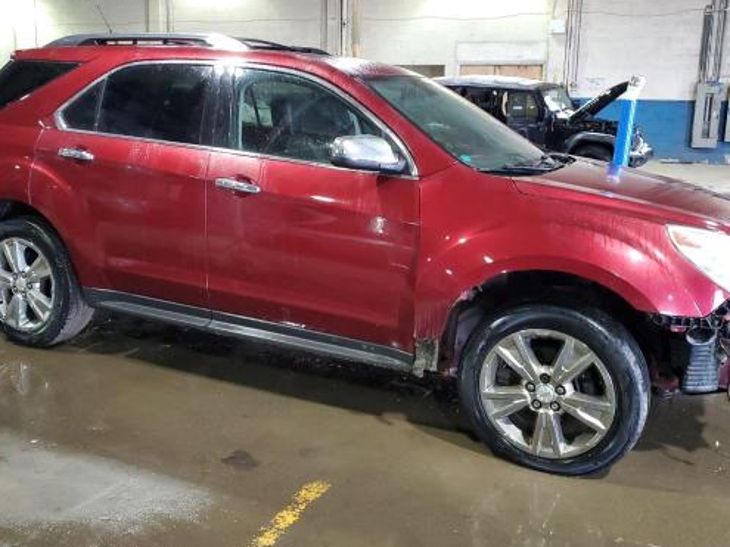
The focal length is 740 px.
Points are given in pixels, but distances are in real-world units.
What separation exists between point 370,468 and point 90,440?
49.4 inches

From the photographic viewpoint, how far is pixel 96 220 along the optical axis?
3878mm

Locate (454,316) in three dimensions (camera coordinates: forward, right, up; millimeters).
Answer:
(3115, 377, -179)

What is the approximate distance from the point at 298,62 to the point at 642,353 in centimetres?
198

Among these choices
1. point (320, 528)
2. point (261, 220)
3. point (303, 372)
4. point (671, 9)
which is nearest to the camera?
point (320, 528)

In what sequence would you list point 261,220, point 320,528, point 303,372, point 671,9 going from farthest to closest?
1. point 671,9
2. point 303,372
3. point 261,220
4. point 320,528

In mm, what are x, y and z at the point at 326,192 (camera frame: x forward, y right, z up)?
(3261, -168, 357)

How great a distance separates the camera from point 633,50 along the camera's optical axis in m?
16.5

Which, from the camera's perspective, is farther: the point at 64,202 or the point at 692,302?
the point at 64,202

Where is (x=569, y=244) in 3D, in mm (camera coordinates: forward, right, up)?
(2850, 789, 114)

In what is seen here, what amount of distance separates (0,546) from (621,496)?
7.44 ft

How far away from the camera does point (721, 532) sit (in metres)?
2.69

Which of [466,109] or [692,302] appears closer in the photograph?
[692,302]

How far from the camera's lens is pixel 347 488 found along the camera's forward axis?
296cm

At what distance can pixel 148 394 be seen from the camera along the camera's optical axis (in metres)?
3.81

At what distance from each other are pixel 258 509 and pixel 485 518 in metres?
0.84

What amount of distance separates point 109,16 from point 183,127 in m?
20.0

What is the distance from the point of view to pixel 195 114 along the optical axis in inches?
144

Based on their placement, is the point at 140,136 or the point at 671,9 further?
the point at 671,9

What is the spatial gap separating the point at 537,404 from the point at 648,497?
1.79 feet

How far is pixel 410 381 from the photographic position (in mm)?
4024

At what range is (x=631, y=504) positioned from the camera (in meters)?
2.87

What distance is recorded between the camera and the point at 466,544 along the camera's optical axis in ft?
8.57
